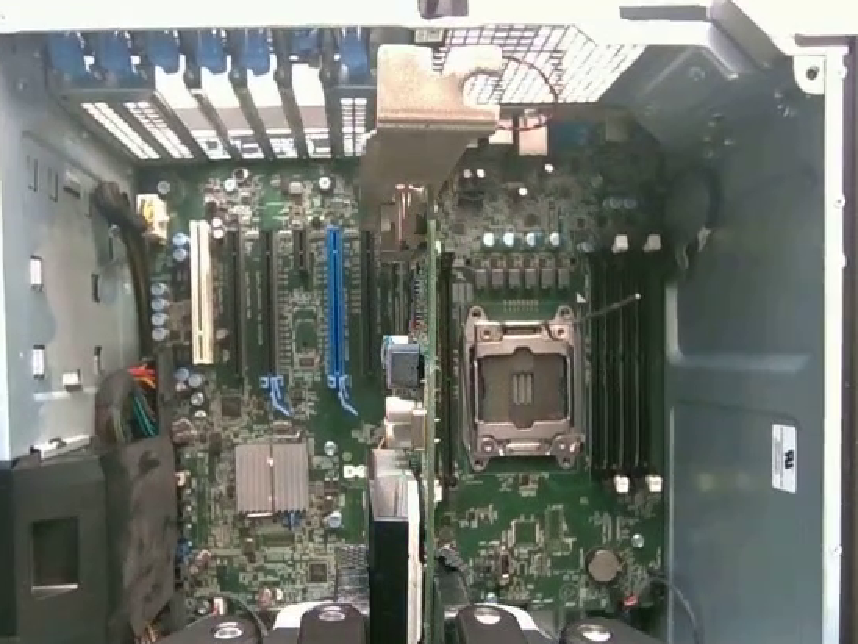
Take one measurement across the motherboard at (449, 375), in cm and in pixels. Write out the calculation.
Real size ~ 30.3 cm
Endpoints: (175, 396), (657, 360)
Size in the image = sqrt((657 - 175)**2 + (396 - 360)**2) = 483 px
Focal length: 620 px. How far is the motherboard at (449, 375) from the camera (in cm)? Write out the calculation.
Distance from the camera = focal length * real size / size in the image = 620 * 30.3 / 483 = 38.9 cm
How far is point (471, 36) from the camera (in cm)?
25.8
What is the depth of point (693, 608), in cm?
36.1
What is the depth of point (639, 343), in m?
0.387
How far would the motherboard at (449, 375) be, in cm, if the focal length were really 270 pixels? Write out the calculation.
Distance from the camera = focal length * real size / size in the image = 270 * 30.3 / 483 = 16.9 cm
